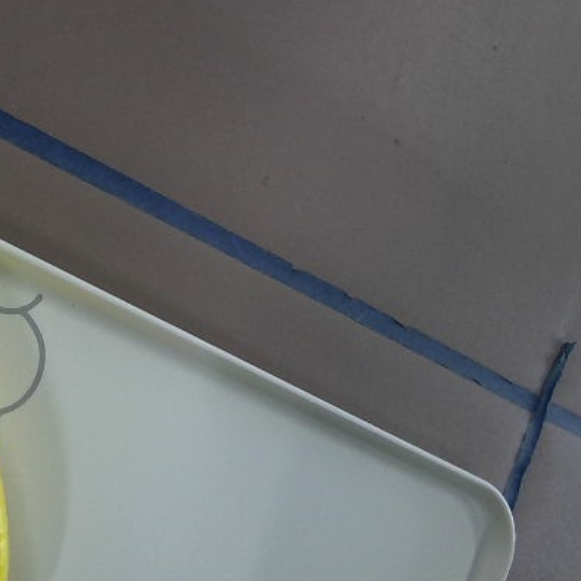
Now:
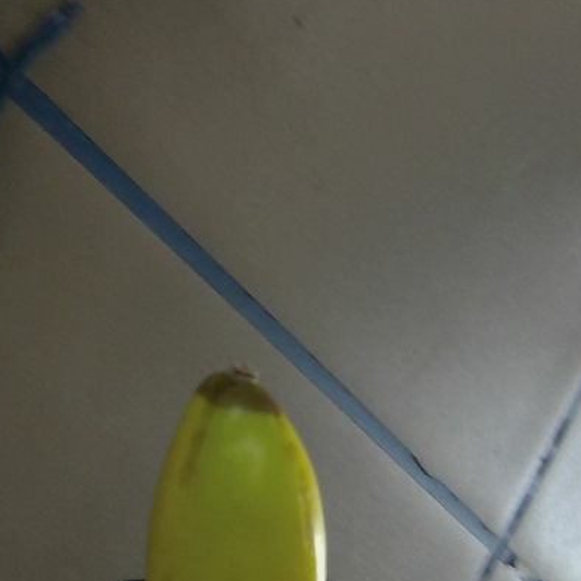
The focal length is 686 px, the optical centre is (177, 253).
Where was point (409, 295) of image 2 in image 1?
out of view
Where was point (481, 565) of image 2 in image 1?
out of view
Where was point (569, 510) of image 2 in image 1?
out of view
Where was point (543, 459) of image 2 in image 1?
out of view
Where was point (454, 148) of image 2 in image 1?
out of view
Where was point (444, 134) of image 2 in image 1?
out of view
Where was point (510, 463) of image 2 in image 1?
out of view
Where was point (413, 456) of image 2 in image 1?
out of view
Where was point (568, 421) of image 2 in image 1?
out of view
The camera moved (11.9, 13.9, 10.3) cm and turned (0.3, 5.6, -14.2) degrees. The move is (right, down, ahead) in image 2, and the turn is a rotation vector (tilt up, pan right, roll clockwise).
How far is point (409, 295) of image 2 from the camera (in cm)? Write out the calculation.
Same point in image 1: out of view, so can't triangulate
Depth by eye ≈ 32.3 cm
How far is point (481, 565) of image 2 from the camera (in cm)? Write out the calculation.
Same point in image 1: out of view, so can't triangulate
Depth by eye ≈ 36.0 cm
